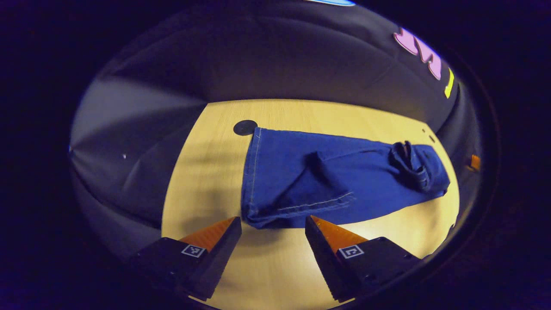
Next, the distance between the surface at <366, 184> and the jeans at <340, 180>. Round it. Answer: About 0.07 metres.
Next, the distance between the surface at <186, 115> and the surface at <347, 186>. Round it. Answer: About 0.46 metres.
Next, the distance between the surface at <209, 221> and the surface at <205, 104>. Round it. Answer: About 0.35 metres.
Next, the distance between the surface at <227, 100> and the surface at <267, 235>. Round it. Answer: About 0.38 metres.
For this image, is the surface at <347, 186> less than 0.1 metres away from the camera? Answer: no
